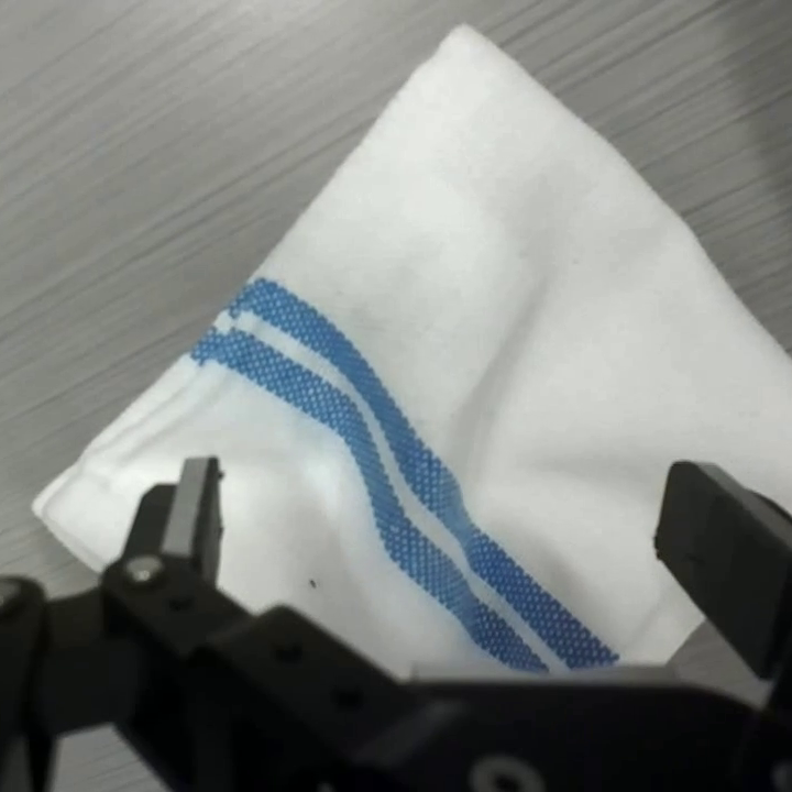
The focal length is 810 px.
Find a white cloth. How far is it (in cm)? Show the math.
Position in the image: (487, 344)
Edges: (256, 273), (677, 647)
Span in the image = √((677 − 256)² + (647 − 273)²) = 563 px
Actual span ≈ 14.6 cm
Depth = focal length × actual span / span in the image = 810 × 14.6 / 563 = 21.0 cm
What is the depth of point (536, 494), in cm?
20.6
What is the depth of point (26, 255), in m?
0.22
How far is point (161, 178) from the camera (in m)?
0.21
